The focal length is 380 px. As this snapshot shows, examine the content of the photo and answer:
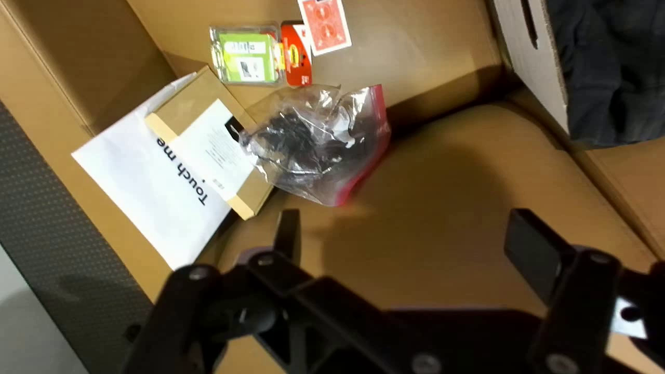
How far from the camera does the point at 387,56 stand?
666 millimetres

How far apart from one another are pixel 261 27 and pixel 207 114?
17.7 centimetres

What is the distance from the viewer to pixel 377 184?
62.2cm

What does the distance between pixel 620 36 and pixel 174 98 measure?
633mm

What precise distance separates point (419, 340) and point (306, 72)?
2.126ft

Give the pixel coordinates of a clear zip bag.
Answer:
(333, 141)

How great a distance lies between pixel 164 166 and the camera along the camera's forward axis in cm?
61.5

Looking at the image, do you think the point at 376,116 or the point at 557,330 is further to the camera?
the point at 376,116

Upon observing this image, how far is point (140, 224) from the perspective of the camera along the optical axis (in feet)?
1.83

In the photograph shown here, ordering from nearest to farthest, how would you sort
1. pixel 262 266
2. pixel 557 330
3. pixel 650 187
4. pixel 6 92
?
1. pixel 557 330
2. pixel 262 266
3. pixel 650 187
4. pixel 6 92

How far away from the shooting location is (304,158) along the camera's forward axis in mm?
677

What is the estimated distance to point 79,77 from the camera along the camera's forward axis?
547 mm

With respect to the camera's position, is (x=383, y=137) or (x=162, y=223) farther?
(x=383, y=137)

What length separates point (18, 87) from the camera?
53.3cm

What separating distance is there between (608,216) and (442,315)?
1.418 feet

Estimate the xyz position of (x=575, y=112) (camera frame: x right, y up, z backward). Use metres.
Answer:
(0.285, 0.089, -0.452)

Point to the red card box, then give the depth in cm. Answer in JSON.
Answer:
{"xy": [326, 25], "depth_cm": 62.1}

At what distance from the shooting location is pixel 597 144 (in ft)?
1.49

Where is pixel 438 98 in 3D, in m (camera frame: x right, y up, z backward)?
(0.192, 0.166, -0.707)
